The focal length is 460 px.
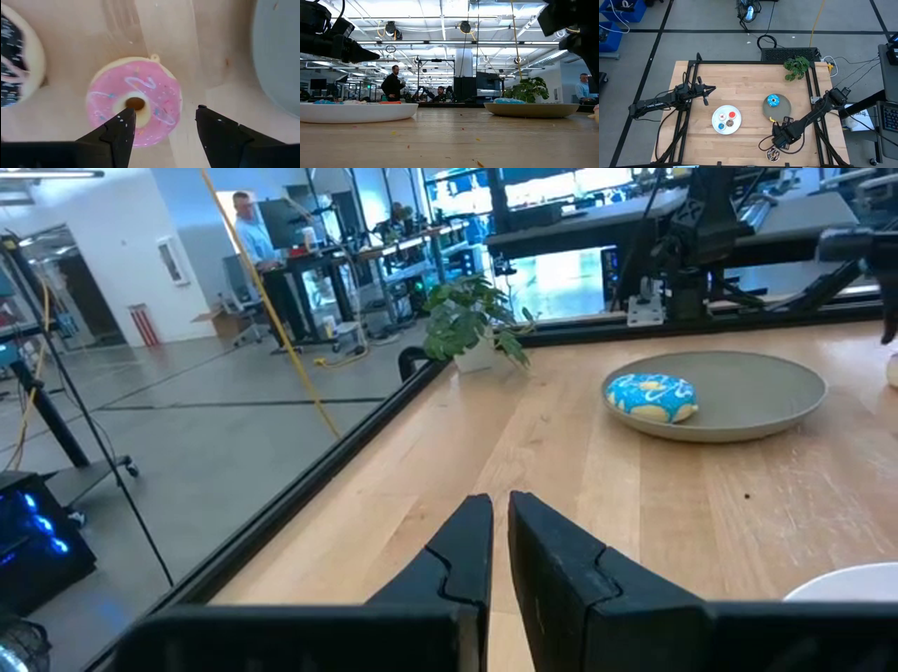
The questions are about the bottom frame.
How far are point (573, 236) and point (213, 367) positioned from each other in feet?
14.48

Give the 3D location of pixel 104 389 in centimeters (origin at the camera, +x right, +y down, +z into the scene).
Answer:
(-327.0, -32.2, 421.7)

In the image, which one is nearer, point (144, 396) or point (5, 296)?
point (5, 296)

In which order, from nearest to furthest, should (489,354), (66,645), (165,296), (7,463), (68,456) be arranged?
1. (489,354)
2. (66,645)
3. (68,456)
4. (7,463)
5. (165,296)

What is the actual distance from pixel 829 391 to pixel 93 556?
2420 mm

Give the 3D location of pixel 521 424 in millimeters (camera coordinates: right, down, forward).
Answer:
(75, 1, 503)

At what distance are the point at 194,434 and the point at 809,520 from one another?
3.35 m

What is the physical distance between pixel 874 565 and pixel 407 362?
2.061 feet

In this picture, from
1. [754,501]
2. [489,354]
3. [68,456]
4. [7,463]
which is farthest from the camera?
[7,463]

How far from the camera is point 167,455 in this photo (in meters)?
2.77

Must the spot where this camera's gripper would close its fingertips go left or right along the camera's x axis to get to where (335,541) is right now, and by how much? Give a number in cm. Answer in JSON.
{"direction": "left", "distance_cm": 10.8}

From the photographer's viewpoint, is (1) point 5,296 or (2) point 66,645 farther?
(1) point 5,296

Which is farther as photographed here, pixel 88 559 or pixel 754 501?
pixel 88 559

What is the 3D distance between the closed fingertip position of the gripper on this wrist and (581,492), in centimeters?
28.2

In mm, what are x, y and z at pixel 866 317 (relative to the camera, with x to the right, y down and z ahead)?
(530, -137, 575)

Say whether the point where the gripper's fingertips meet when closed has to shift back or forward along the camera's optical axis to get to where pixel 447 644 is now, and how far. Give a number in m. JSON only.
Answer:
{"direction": "back", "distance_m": 0.074}

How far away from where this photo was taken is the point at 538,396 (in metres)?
0.56

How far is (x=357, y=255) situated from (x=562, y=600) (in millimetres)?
4043

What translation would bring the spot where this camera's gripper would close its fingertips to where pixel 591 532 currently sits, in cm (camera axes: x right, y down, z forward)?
(9.0, 5.9, 21.7)

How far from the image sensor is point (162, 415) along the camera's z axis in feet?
11.46

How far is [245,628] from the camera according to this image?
3.5cm

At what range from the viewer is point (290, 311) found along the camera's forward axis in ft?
13.36

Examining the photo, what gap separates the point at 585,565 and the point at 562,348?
675 millimetres

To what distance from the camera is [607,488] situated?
0.37m

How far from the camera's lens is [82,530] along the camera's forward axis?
214.8cm

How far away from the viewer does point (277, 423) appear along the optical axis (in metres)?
2.93

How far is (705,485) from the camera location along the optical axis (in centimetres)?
35.0
